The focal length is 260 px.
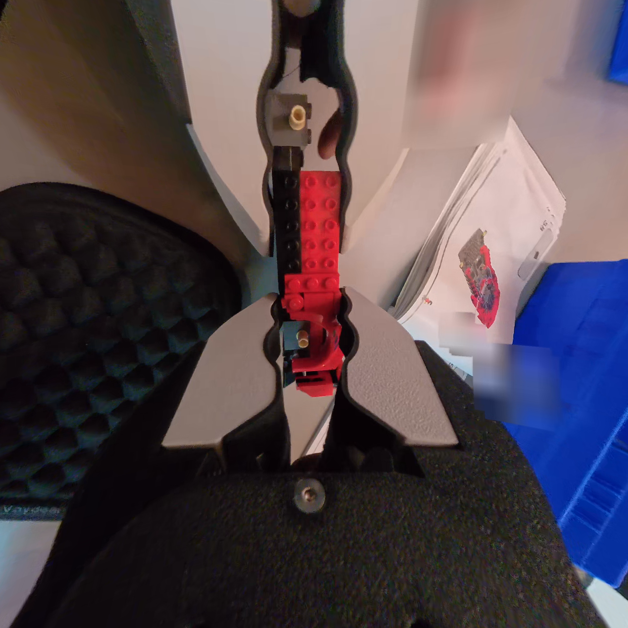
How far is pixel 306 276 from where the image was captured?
0.377 ft

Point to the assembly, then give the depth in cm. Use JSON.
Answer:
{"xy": [319, 231], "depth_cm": 11.2}

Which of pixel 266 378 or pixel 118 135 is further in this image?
pixel 118 135

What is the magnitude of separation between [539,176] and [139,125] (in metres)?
0.31

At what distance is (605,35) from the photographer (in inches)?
8.76

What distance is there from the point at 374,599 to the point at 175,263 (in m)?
0.15

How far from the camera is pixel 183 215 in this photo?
15.0 centimetres

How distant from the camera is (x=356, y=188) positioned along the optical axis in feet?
0.33

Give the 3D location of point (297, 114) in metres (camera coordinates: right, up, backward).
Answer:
(-0.006, 0.073, -0.096)

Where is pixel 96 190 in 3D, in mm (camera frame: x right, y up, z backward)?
(-107, 61, -130)

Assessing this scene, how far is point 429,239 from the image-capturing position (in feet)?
0.70

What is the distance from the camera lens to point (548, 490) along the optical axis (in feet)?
0.65

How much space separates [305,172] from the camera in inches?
4.09

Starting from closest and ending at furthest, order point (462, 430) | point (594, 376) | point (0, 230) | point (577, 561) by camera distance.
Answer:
point (462, 430), point (0, 230), point (594, 376), point (577, 561)

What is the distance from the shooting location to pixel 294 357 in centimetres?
13.3

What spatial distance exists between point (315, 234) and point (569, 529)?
1.509 ft

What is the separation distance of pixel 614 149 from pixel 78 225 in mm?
451
